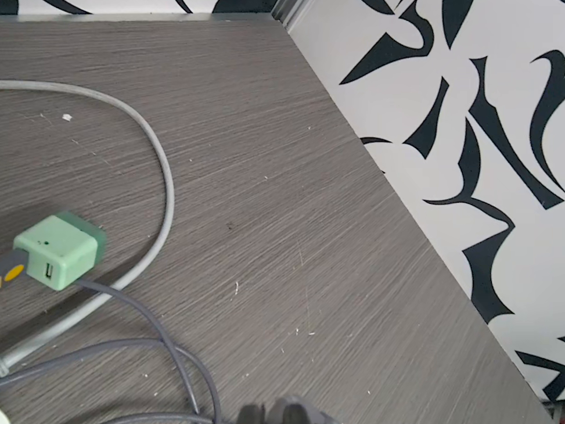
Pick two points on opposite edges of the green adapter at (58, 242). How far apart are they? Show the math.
True span ≈ 4.4 cm
Edge pixels: (44, 219), (80, 276)
Span in pixels = sqrt((80 - 44)^2 + (276 - 219)^2) = 67 px
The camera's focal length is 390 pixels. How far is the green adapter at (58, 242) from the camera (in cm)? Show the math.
Distance = focal length * true span / span in pixels = 390 * 4.4 / 67 = 25.6 cm
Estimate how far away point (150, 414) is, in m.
0.272
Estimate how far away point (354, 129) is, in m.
0.686
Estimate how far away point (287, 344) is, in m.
0.371
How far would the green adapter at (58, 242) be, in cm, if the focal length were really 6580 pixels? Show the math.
Distance = focal length * true span / span in pixels = 6580 * 4.4 / 67 = 432.1 cm
